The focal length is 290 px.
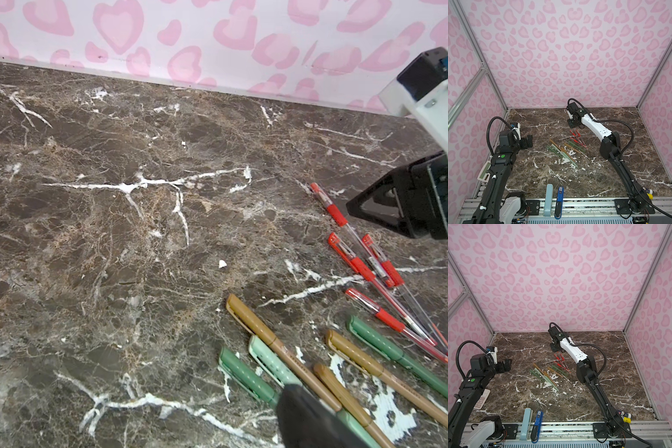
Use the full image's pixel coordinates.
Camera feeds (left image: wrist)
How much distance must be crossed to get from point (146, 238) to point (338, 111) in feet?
1.393

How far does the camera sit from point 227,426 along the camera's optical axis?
10.79 inches

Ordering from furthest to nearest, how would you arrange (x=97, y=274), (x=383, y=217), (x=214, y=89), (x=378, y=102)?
(x=378, y=102)
(x=214, y=89)
(x=383, y=217)
(x=97, y=274)

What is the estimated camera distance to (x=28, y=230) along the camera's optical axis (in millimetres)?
276

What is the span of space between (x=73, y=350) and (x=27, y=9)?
17.26 inches

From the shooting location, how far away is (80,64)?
0.443 m

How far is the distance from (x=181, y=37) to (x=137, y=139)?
0.590ft

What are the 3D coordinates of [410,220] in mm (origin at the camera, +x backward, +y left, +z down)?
(-344, -167, -3)

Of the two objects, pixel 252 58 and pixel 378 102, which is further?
pixel 378 102

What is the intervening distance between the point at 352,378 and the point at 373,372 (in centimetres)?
2.1

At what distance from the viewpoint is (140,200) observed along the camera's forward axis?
35.1 centimetres

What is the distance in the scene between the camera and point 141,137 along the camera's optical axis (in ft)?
1.309

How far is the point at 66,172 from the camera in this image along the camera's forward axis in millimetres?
328

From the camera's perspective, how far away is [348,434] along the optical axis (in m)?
0.082

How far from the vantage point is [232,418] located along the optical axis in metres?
0.279

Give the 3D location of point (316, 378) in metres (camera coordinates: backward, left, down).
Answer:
(-0.322, -0.084, 0.142)

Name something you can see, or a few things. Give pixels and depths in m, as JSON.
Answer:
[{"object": "table", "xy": [45, 242], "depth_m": 0.277}]

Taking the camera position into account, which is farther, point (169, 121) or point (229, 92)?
point (229, 92)
